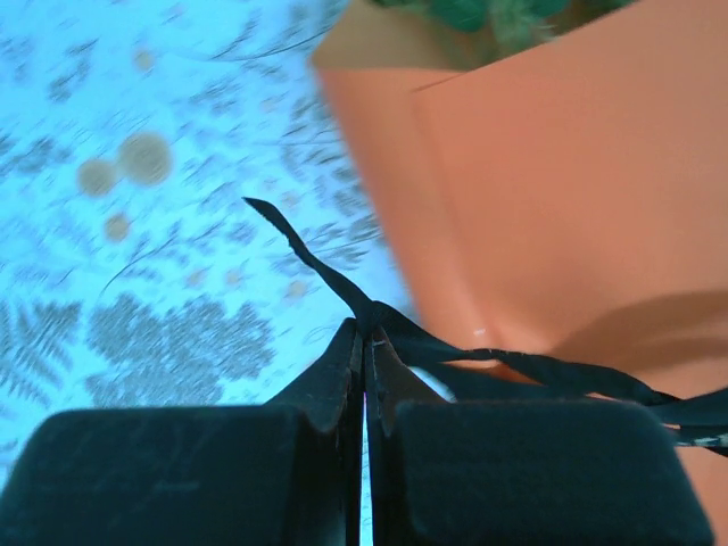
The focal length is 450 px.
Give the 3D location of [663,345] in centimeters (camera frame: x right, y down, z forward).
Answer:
(19.1, 4.5, 27.7)

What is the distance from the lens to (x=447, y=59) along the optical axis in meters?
0.274

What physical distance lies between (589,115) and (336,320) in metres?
0.207

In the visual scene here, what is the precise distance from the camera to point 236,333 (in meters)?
0.332

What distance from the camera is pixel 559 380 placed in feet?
0.921

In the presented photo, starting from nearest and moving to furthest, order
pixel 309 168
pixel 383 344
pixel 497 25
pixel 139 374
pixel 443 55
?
pixel 383 344 < pixel 497 25 < pixel 443 55 < pixel 309 168 < pixel 139 374

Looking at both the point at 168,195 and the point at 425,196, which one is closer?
the point at 425,196

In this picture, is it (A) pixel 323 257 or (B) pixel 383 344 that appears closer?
(B) pixel 383 344

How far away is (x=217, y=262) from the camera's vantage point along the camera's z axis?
0.326 m

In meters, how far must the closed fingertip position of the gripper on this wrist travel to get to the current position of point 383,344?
0.030

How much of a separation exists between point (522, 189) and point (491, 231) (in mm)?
31

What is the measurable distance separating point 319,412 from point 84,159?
33.1 centimetres

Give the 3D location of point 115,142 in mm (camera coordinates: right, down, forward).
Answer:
(-177, -95, 319)

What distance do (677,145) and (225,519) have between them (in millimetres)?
298

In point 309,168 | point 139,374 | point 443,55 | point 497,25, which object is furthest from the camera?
point 139,374

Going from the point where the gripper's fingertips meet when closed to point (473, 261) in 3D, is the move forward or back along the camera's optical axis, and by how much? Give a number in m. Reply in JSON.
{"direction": "forward", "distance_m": 0.136}

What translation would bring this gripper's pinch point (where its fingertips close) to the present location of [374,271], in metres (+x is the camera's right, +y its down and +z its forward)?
(0.010, -0.021, 0.171)

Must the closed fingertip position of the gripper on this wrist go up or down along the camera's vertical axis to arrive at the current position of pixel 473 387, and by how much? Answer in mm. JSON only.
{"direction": "down", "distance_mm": 54}

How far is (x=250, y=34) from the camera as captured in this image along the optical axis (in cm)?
30.5

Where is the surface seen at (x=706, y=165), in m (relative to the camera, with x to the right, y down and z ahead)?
(0.193, -0.060, 0.245)

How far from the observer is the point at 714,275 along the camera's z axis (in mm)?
261

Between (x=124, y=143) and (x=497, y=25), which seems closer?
(x=497, y=25)

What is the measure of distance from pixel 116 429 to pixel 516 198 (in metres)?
0.274

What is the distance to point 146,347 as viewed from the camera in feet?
1.108

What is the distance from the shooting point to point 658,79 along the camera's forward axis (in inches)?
9.30

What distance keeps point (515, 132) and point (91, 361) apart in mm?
346

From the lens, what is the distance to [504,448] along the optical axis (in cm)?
3.1
